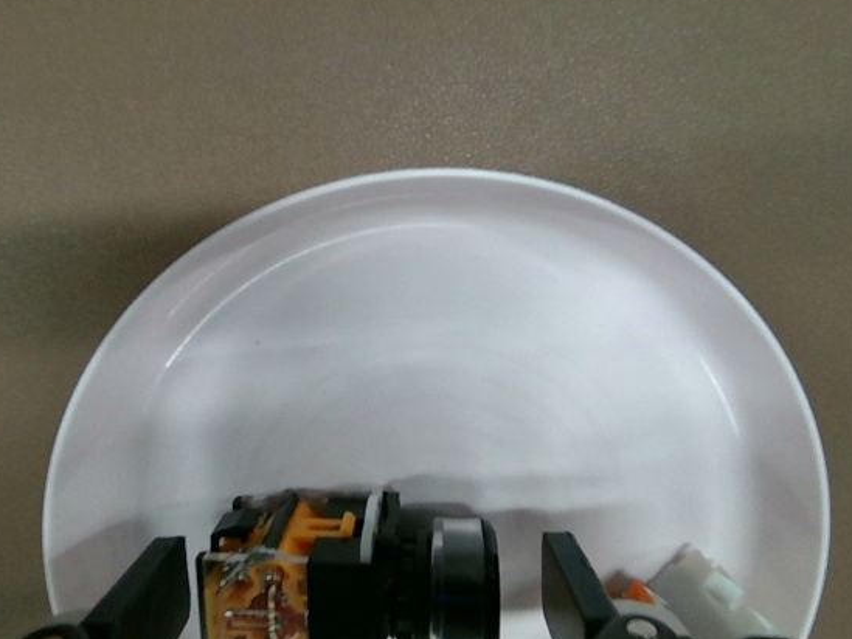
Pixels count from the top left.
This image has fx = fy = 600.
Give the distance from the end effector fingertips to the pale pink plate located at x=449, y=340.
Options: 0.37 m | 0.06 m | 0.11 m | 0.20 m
0.06 m
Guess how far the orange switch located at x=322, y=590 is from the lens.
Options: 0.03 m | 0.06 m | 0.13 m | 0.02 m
0.13 m
